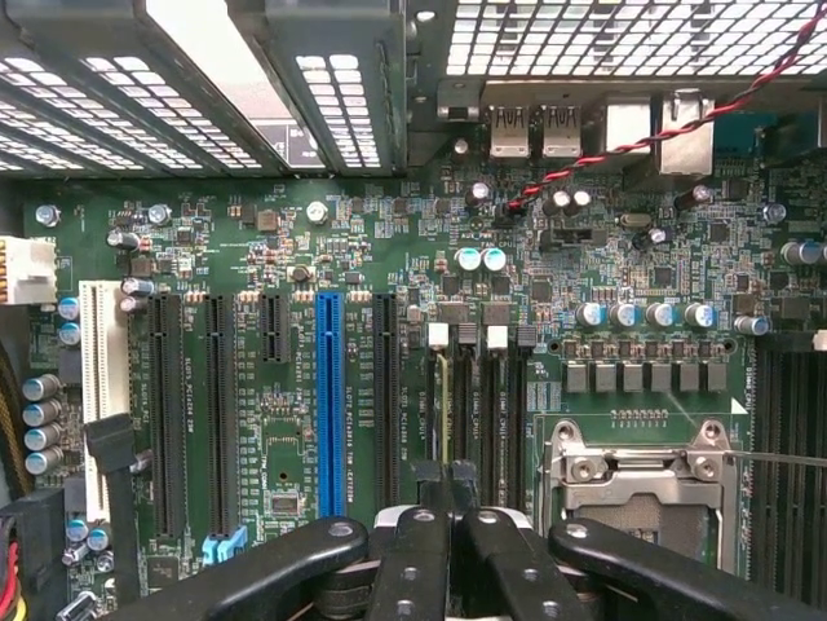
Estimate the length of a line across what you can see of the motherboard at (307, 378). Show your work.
Actual span: about 26.8 cm
Edge pixels: (61, 391), (755, 357)
Span in the image = sqrt((755 - 61)^2 + (391 - 357)^2) = 695 px
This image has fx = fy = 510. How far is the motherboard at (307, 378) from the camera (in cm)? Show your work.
Distance from the camera = focal length * actual span / span in the image = 510 * 26.8 / 695 = 19.7 cm
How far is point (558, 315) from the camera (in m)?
0.194
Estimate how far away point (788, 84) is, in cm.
15.9
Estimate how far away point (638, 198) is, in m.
0.192
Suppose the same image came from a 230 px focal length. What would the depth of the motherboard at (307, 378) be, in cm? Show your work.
Distance from the camera = focal length * actual span / span in the image = 230 * 26.8 / 695 = 8.9 cm
